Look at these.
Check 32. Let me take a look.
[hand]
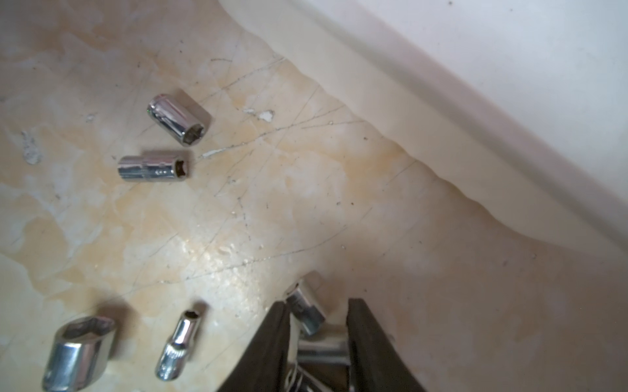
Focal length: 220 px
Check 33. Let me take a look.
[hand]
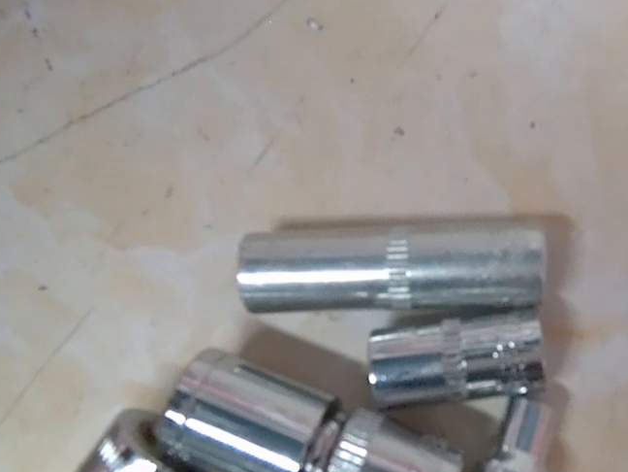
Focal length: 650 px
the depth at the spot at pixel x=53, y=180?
0.125 m

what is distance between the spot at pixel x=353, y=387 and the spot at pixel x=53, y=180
0.062 m

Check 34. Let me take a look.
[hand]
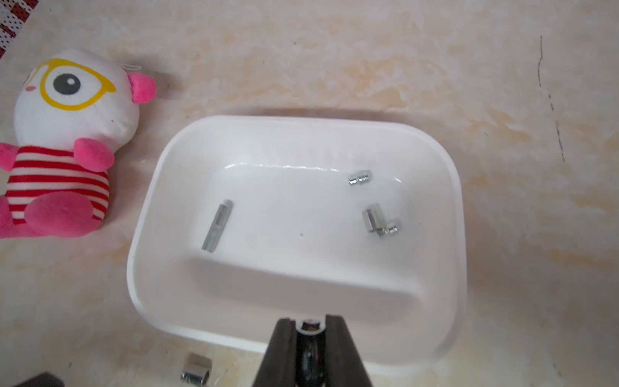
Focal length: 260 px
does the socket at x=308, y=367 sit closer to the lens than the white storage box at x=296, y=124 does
yes

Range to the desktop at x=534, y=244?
0.230 m

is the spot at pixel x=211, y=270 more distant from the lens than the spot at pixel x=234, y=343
yes

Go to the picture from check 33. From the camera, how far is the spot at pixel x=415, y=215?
0.107 m

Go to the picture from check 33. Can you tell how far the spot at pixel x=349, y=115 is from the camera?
0.113 m

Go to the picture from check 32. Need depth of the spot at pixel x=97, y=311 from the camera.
0.109 m

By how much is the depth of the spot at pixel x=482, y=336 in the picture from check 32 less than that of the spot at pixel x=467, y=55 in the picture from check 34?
0.187 m

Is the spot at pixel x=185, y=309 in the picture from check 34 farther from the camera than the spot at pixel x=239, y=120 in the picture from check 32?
yes

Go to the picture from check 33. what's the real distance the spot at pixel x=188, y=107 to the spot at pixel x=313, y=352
0.045 m

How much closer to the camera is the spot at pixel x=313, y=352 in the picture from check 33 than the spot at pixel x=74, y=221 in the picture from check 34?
0.125 m

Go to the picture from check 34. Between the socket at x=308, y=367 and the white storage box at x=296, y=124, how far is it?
0.181 m

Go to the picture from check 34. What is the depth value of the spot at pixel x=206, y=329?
0.184 m

